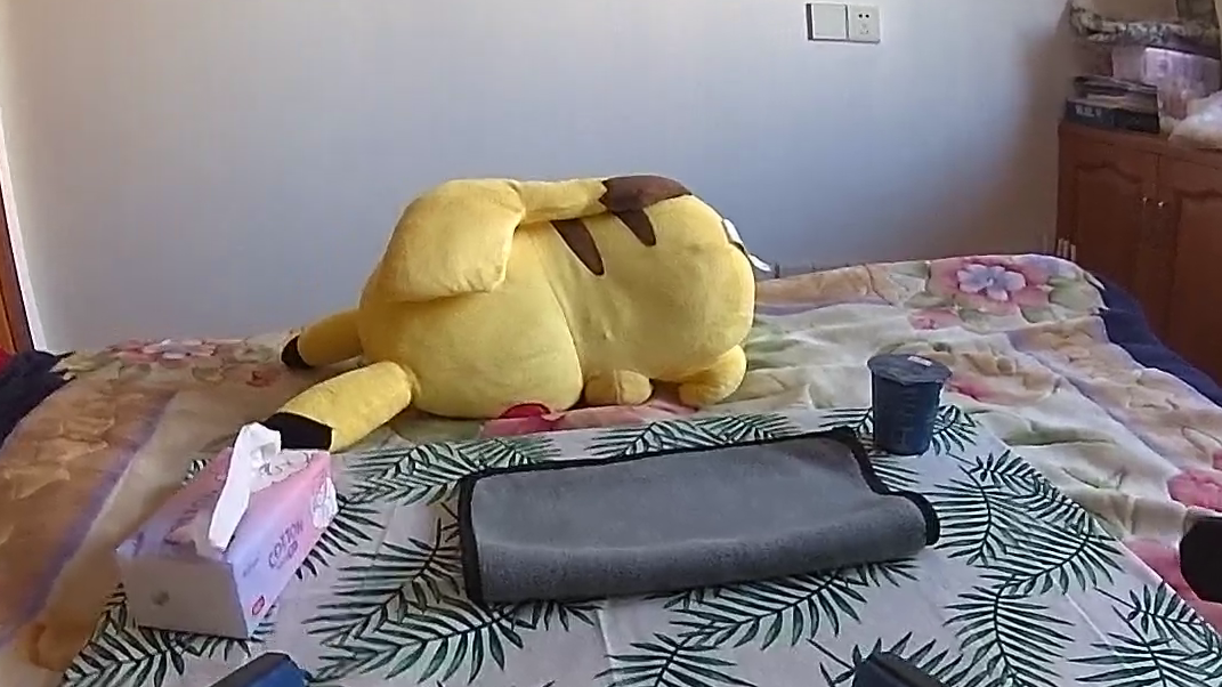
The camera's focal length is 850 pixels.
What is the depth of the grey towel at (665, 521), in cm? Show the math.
Actual span ~ 28.2 cm
Edges: (462, 545), (899, 494)
Span in pixels = sqrt((899 - 462)**2 + (545 - 494)**2) = 440 px
Distance = focal length * actual span / span in pixels = 850 * 28.2 / 440 = 54.5 cm
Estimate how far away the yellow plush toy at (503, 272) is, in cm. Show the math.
Actual span ~ 21.6 cm
Edges: (492, 179), (519, 405)
Span in pixels = sqrt((519 - 492)**2 + (405 - 179)**2) = 228 px
Distance = focal length * actual span / span in pixels = 850 * 21.6 / 228 = 80.5 cm
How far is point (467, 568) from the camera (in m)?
0.487
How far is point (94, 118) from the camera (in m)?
1.542
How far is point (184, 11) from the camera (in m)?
1.475
